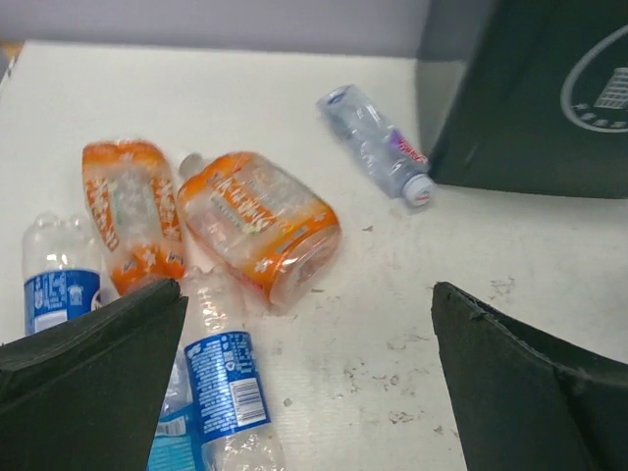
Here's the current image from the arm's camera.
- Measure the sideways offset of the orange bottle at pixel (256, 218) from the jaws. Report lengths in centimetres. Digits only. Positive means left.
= 5.5
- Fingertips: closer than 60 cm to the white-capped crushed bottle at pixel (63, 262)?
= yes
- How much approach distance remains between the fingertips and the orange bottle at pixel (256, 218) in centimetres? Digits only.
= 18.1
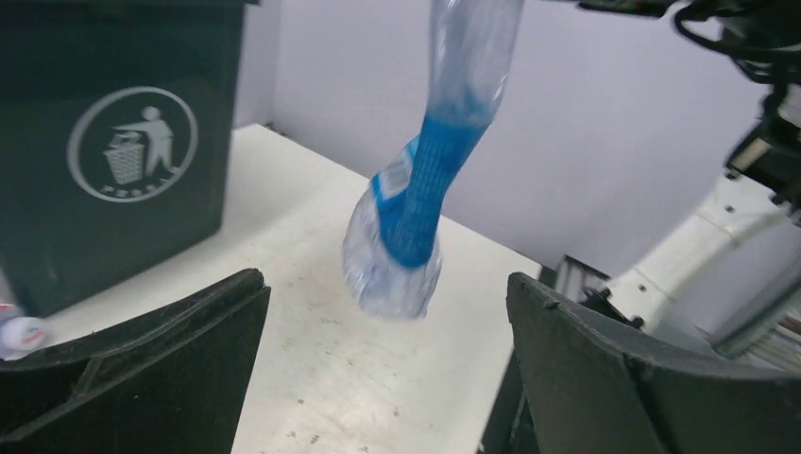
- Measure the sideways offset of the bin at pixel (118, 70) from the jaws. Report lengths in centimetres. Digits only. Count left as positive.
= 24.6
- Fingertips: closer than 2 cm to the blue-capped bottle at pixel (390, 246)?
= no
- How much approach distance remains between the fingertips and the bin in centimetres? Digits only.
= 25.3
